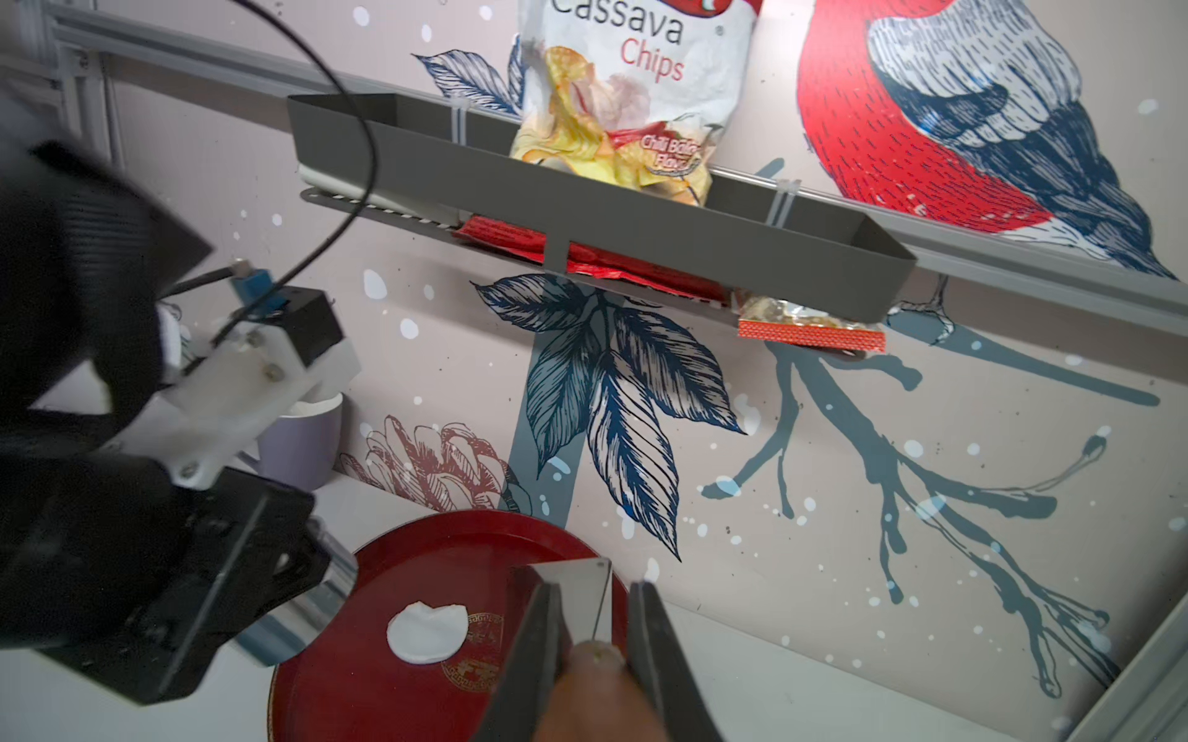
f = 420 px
[INFO] the red plate distance from lens (cm): 32
[INFO] the dough located at (427, 632) → the red plate located at (348, 691) length (cm): 7
[INFO] the dough estimated length (cm): 7
